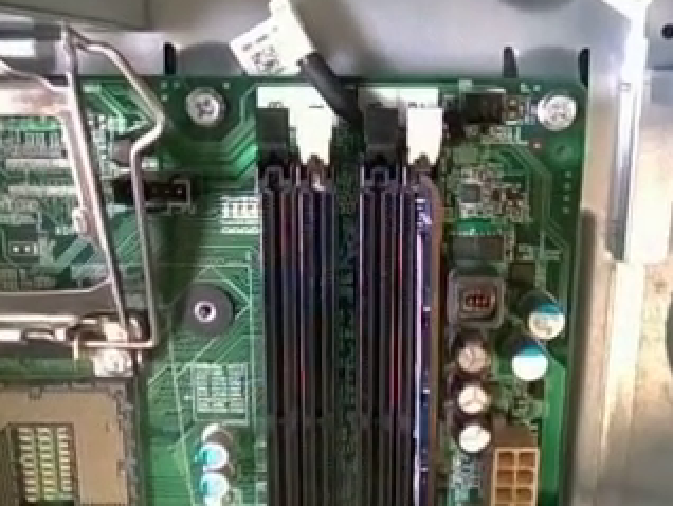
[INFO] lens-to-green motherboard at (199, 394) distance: 18.7 cm
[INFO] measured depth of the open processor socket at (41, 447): 19.0 cm
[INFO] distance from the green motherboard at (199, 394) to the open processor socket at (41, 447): 3.8 cm
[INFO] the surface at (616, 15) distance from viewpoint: 17.6 cm
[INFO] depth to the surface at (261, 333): 18.4 cm
